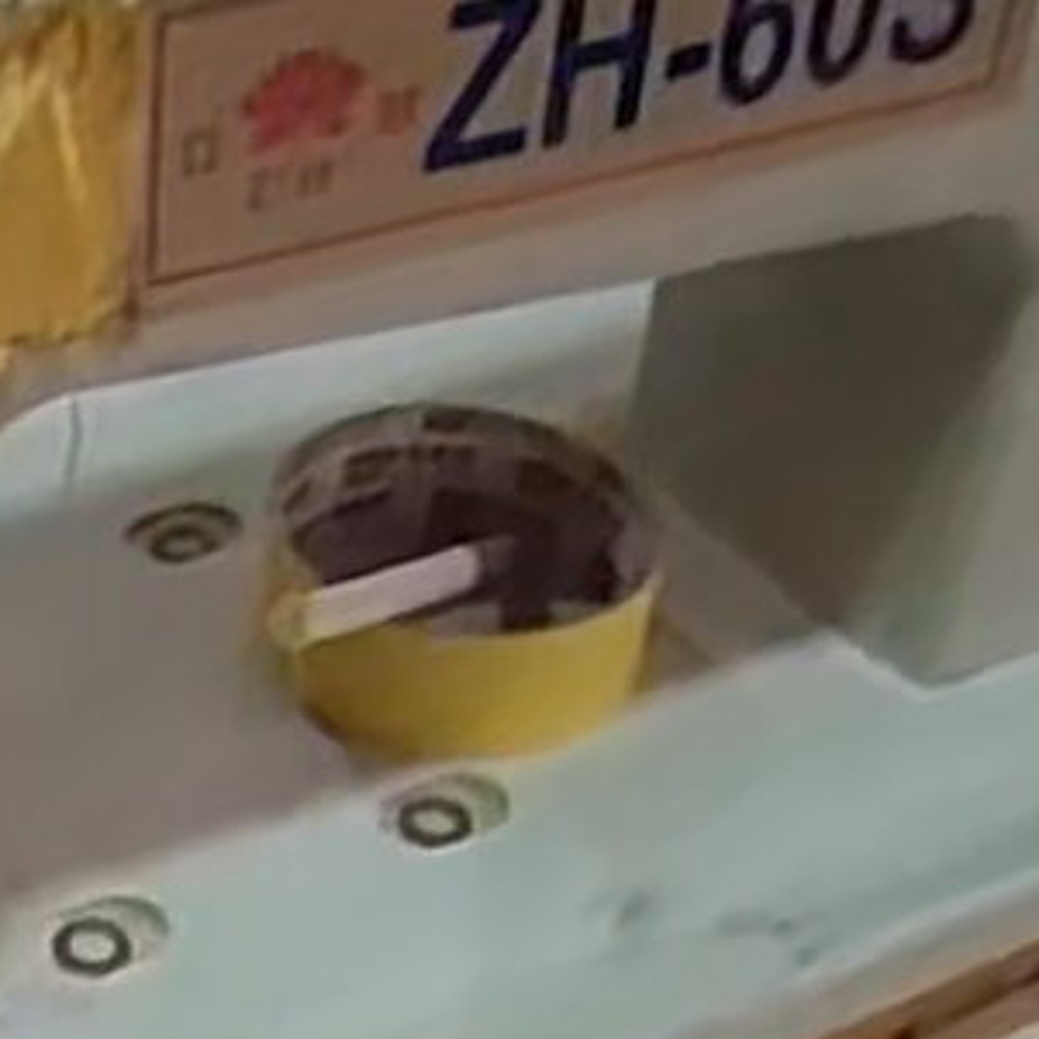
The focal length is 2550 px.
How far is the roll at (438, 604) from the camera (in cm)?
52.8
